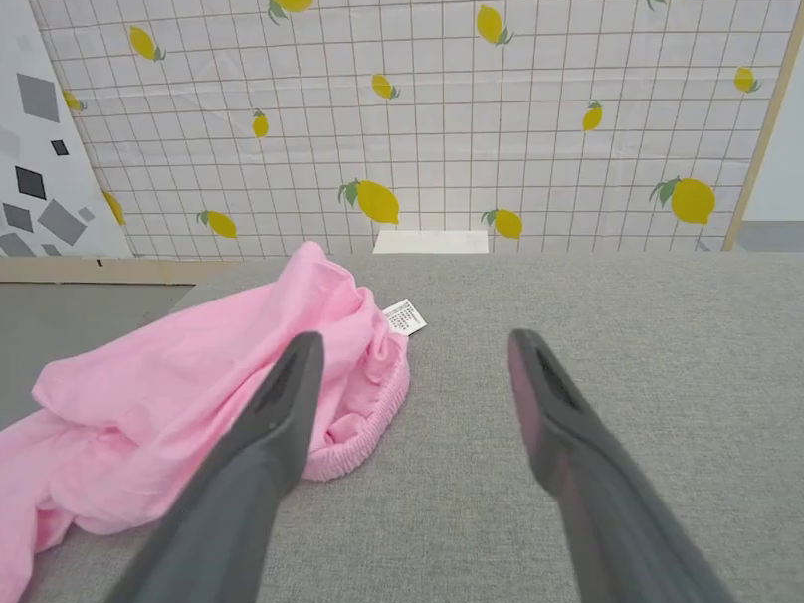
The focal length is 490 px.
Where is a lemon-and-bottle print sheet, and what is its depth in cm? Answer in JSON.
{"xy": [324, 106], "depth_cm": 86.5}
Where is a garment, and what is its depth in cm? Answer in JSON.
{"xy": [91, 467], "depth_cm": 23.6}
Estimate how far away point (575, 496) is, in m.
0.07
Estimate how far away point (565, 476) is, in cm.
7.9
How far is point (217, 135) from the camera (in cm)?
91.8
